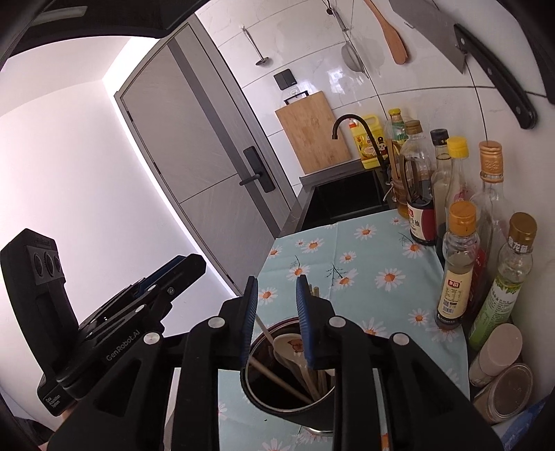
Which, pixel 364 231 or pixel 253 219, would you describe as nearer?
pixel 364 231

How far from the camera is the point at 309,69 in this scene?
2.536 feet

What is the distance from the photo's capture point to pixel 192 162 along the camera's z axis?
127.3cm

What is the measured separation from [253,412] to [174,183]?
1492 millimetres

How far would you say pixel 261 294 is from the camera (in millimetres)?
526

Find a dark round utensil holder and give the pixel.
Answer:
(284, 394)

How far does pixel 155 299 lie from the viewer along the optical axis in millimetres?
116

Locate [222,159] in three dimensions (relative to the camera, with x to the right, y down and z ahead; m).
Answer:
(-0.317, -0.426, 1.209)

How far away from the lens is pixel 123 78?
0.97 m

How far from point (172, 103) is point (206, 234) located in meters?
1.00

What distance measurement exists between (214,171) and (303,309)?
1306mm

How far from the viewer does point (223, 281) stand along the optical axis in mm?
1866

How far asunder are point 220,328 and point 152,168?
1666 mm

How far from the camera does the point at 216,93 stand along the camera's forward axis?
971mm

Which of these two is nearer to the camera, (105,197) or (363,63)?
(363,63)

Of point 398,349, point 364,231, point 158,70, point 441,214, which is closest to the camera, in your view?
point 398,349

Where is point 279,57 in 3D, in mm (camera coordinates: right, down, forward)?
(20, -821, 767)

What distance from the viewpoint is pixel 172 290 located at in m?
0.14
